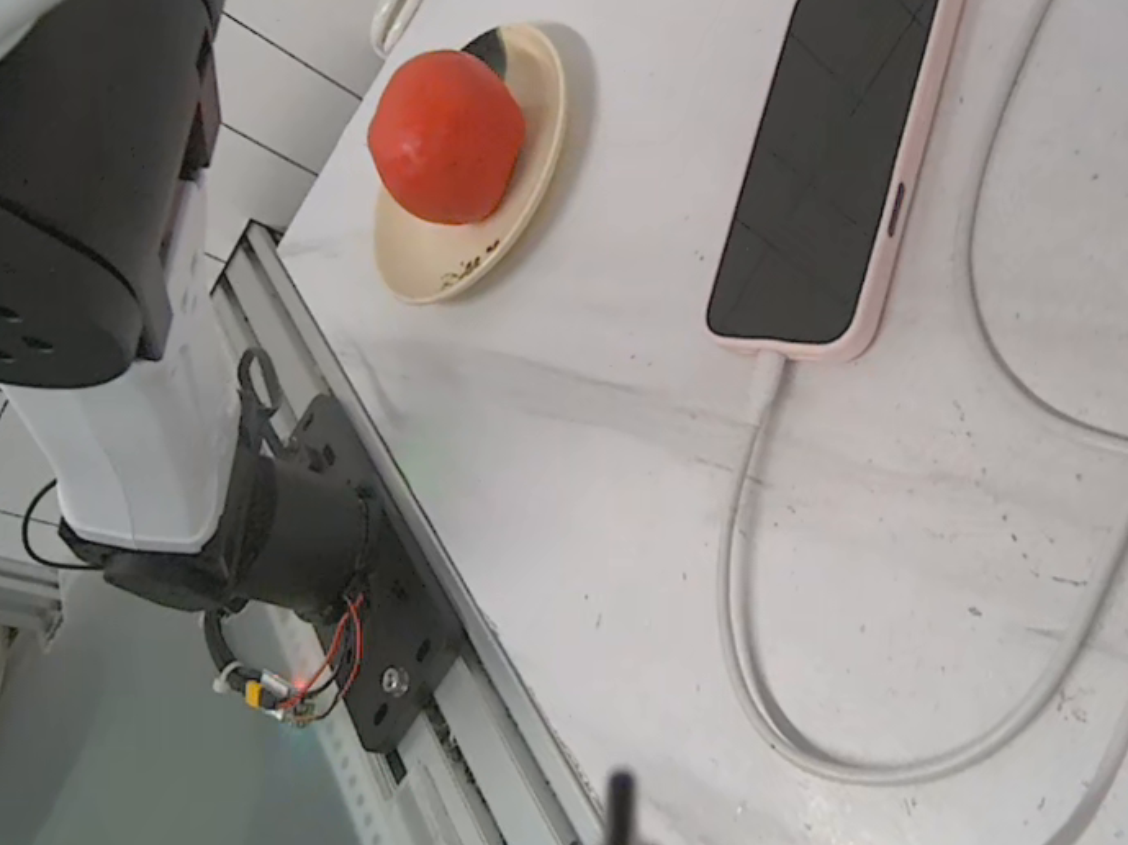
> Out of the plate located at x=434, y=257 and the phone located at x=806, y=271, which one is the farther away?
The plate.
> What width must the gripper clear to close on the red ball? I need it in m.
0.072 meters.
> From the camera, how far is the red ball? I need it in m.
0.538 meters.
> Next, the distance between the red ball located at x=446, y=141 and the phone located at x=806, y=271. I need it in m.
0.213 meters.
